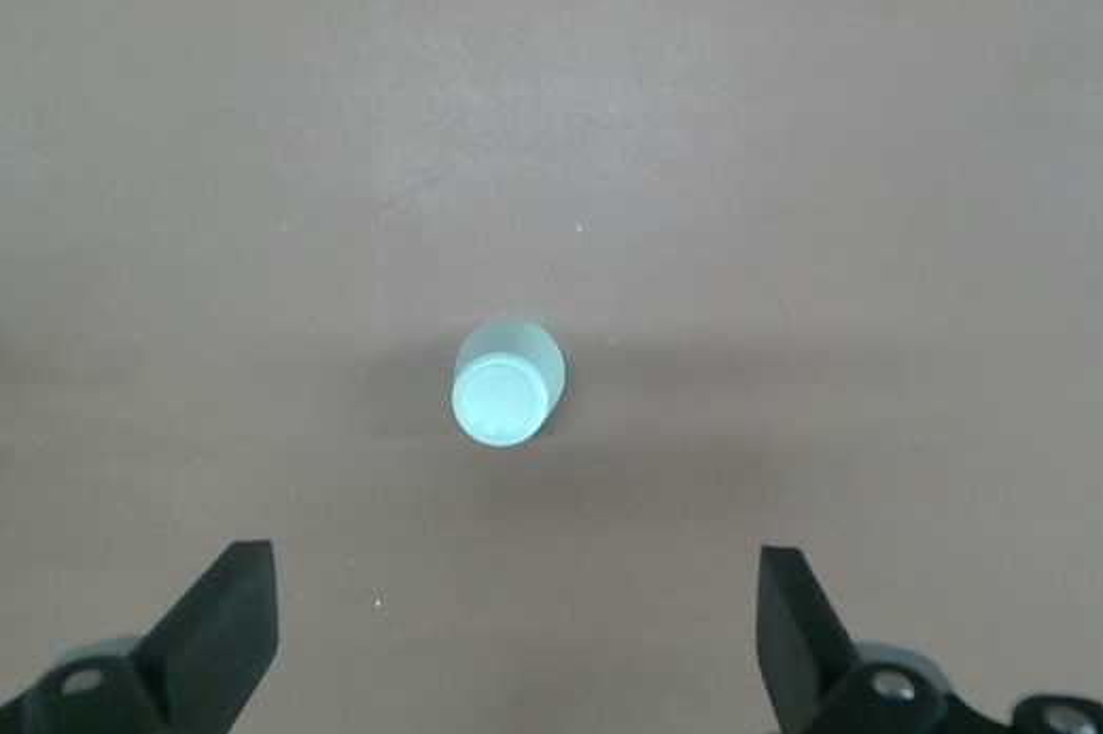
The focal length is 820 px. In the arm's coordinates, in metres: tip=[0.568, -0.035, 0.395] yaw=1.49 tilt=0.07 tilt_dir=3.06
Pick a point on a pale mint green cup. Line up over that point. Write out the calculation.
Pale mint green cup: pixel (512, 365)
Going straight down, the gripper lands at: (559, 331)
Offset right in the image ≈ -0.026 m
Offset up in the image ≈ -0.009 m
Image right, in the arm's axes = (cos(yaw), sin(yaw)) = (cos(1.49), sin(1.49)) = (0.081, 0.997)
Image up, in the arm's axes = (-sin(yaw), cos(yaw)) = (-0.997, 0.081)
Move = offset right × image right + offset up × image up = -0.026 × (0.081, 0.997) + (-0.009) × (-0.997, 0.081) = (0.007, -0.027) m
New position = tip + move = (0.568, -0.035) + (0.007, -0.027) = (0.575, -0.062) m
Length of the move = √(0.007² + (-0.027)²) = 0.028 m
Lined up before moving (within 0.02 m)? 0.028 ≥ 0.02, so no
